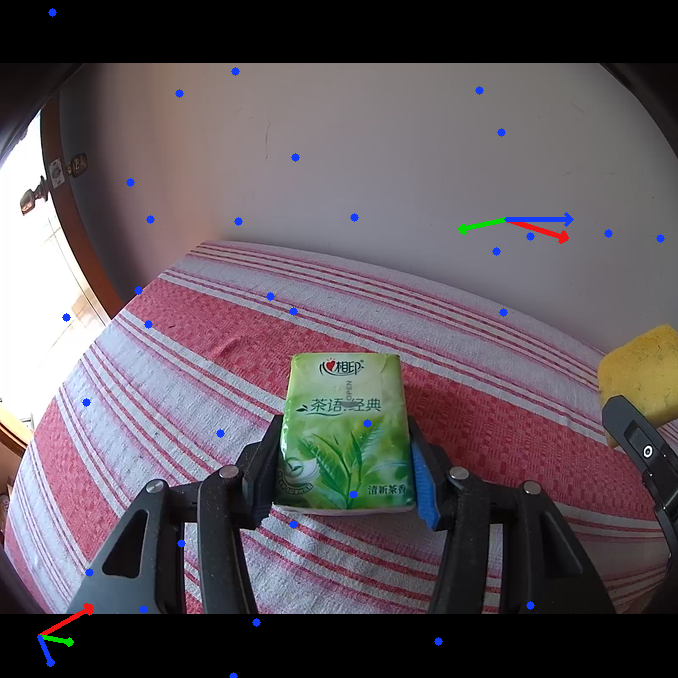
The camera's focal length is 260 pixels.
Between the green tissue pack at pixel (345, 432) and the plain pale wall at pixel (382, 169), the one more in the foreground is the green tissue pack.
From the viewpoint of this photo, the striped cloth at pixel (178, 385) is 14.4 centimeters away.
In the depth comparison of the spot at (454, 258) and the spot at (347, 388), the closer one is the spot at (347, 388).
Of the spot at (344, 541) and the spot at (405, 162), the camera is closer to the spot at (344, 541).
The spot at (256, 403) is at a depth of 13.8 centimeters.
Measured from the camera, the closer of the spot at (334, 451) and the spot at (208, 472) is the spot at (334, 451).
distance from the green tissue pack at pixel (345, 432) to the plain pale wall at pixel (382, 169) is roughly 19.4 centimeters
